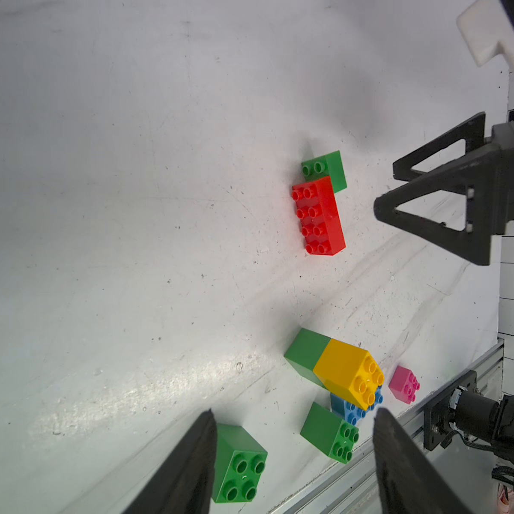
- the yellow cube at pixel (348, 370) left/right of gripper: Right.
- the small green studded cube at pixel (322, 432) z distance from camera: 10.6 inches.
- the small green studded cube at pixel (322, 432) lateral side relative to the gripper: Right.
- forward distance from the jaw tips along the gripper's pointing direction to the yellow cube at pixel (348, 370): 3.8 inches.
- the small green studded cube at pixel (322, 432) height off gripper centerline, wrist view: Down 6.6 inches.
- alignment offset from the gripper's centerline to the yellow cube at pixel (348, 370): Right 1.9 inches, down 3.2 inches.
